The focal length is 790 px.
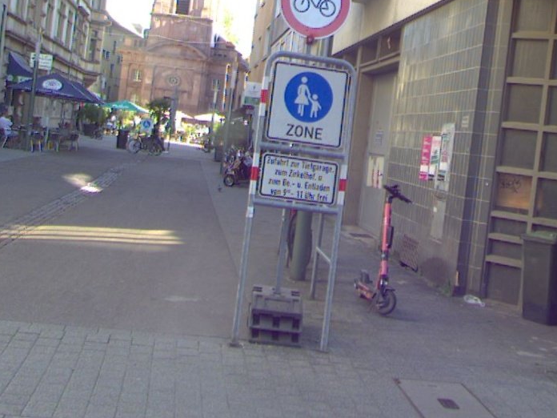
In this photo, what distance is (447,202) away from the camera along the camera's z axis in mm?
9927

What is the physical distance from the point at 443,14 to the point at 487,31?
5.45 ft

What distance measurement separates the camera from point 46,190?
17.3m

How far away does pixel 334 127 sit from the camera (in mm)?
6035

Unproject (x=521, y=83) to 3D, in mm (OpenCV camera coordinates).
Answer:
(2799, -1382, 8861)

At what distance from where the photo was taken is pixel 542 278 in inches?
326

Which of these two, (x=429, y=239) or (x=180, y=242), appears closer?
(x=429, y=239)

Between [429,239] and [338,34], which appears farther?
[429,239]

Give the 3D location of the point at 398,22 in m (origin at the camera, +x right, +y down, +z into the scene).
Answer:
(2.01, -3.00, 12.96)

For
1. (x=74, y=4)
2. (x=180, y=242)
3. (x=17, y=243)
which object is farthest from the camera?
(x=74, y=4)

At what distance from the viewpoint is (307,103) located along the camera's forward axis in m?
6.01

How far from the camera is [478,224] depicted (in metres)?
9.17

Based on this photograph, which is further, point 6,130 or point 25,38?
point 25,38

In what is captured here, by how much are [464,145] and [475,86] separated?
70 cm

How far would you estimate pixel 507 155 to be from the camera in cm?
904

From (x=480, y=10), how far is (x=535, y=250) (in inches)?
115

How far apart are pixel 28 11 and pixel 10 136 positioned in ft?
33.2

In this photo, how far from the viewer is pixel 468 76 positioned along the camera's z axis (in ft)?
31.2

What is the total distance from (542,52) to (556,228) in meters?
1.92

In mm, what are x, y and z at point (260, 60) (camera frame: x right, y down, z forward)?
(-916, -7564, 41291)

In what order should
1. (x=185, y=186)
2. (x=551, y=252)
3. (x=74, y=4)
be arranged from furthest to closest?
1. (x=74, y=4)
2. (x=185, y=186)
3. (x=551, y=252)

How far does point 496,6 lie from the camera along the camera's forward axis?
906cm

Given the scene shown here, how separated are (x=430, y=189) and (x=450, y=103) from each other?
121 centimetres
